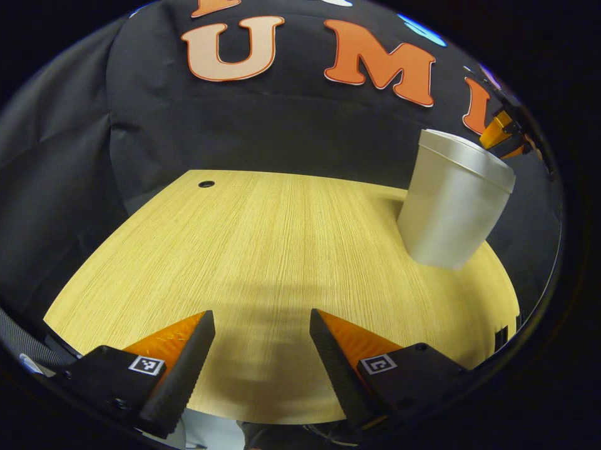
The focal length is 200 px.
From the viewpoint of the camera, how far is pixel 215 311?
21.5 centimetres

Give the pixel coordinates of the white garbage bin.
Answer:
(450,206)

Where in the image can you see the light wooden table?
(250,250)

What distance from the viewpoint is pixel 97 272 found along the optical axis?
201mm

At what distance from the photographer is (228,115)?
1.605 ft

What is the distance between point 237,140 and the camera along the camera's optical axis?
0.550 m

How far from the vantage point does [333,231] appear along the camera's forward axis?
0.405m

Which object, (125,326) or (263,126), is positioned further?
(263,126)

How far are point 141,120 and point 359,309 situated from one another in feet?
2.658

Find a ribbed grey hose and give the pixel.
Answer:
[9,335]

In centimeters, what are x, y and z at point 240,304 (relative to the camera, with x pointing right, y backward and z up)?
(-7.4, -23.3, -11.8)

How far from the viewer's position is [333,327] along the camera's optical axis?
0.120m

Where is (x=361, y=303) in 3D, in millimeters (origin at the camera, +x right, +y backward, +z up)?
(92, -259, -125)

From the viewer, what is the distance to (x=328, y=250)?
35.1cm

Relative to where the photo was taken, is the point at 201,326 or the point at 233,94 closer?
the point at 201,326

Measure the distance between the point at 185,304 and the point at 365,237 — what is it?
355 millimetres

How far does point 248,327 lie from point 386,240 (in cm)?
33.1

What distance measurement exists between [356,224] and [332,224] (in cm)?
6.0

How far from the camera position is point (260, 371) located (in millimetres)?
156

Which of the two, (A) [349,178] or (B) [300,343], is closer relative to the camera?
(B) [300,343]
